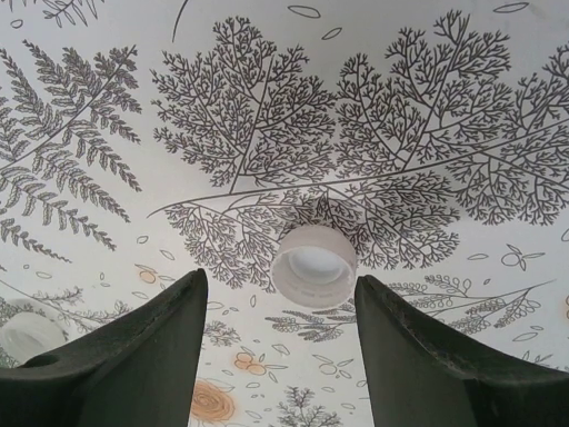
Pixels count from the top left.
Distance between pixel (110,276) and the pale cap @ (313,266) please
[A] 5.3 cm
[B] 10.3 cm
[B] 10.3 cm
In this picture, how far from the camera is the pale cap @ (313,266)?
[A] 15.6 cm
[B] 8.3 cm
[A] 15.6 cm
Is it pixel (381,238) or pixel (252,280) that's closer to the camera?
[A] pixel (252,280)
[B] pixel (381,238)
[B] pixel (381,238)
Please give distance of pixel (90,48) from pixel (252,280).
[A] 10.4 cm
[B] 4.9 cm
[A] 10.4 cm
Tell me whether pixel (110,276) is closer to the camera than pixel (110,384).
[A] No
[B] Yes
[A] No
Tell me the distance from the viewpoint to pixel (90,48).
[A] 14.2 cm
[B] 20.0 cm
[A] 14.2 cm
